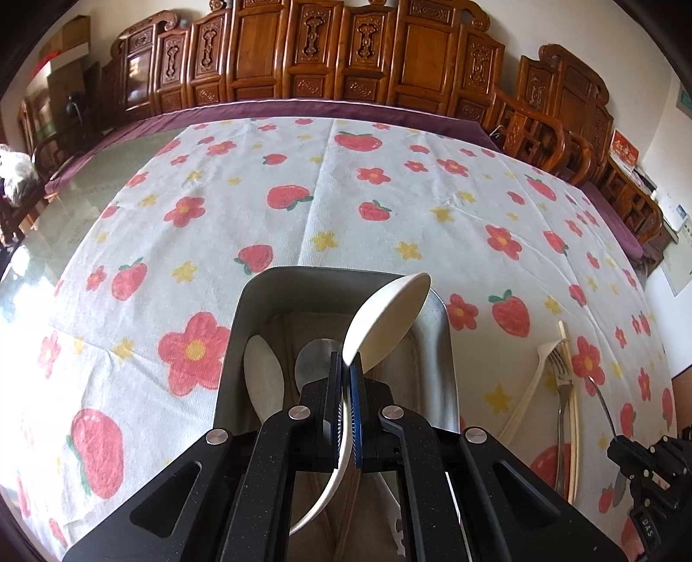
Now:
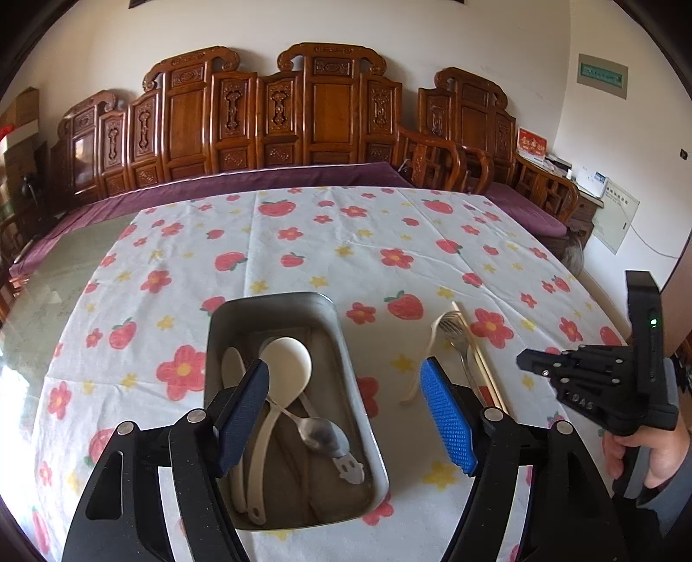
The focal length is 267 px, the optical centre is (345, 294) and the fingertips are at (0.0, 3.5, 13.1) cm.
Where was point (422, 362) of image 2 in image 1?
[522, 404]
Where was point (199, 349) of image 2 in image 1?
[222, 322]
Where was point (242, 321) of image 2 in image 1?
[291, 295]
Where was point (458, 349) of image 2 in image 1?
[561, 393]
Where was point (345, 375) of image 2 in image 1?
[431, 405]
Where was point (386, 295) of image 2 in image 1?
[491, 291]
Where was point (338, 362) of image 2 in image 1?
[422, 383]
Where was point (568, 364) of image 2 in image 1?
[651, 467]
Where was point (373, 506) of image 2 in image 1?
out of view
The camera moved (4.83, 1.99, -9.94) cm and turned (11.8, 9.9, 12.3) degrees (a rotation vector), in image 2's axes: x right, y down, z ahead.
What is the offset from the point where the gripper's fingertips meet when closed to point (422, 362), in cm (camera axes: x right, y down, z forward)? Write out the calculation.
Same point in image 1: (522, 404)
Lens distortion: too large to triangulate
Depth by eye ~ 27.7 cm
Right of the camera ~ 8.4 cm
Down from the camera ~ 7.4 cm
Offset = (right, down, depth) - fingertips = (8.4, 7.4, 27.7) - (0.0, 3.5, 13.1) = (8.4, 3.9, 14.6) cm
Would closing now pinch that exact spot? no
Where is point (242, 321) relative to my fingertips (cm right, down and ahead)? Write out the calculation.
Same point in image 1: (291, 295)
Lens distortion: small
Corrected for the turn = (291, 295) rotated by (-11.8, -9.9, -12.3) degrees = (246, 370)
Disparity in y = 370 - 321 = 49 px
Pixels from centre = 370 - 294 = 76 px
Depth = (focal length * move down - pixels from centre * move ahead) / disparity = (267 * 1.99 - 76 * (-9.94)) / 49 = (531.33 - (-755.44)) / 49 = 1286.77 / 49 = 26.3 cm
Right of the camera ~ -10.8 cm
Down from the camera ~ 2.9 cm
Offset = (right, down, depth) - fingertips = (-10.8, 2.9, 26.3) - (0.0, 3.5, 13.1) = (-10.8, -0.6, 13.2) cm
Would closing now pinch that exact spot? no
